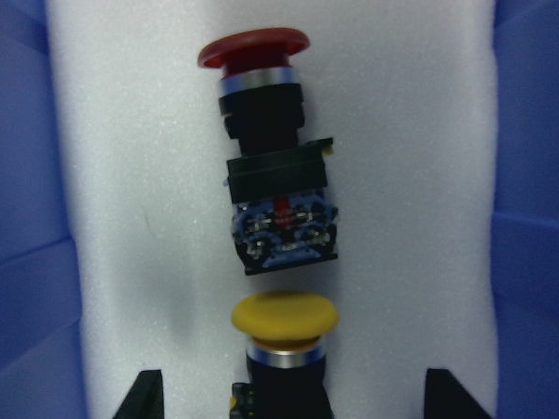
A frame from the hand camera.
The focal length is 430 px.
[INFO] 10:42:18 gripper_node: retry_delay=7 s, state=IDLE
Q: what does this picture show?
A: Two mushroom-head push buttons, one red and one yellow, lying on a white surface in what looks like a blue bin.
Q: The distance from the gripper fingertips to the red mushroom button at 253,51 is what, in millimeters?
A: 116
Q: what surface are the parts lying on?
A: They're lying on a white, foam-like surface between blue plastic sides.
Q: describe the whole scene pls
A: A red mushroom button with a black body and a wired-looking contact block lies above a yellow mushroom button that is cut off by the bottom edge. Both are on a white base with blue plastic walls on the left and right. Dark gripper fingertips show at the two lower corners.
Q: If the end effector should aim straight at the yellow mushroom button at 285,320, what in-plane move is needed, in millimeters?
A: left by 5, up by 24
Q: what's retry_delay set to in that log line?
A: 7 s
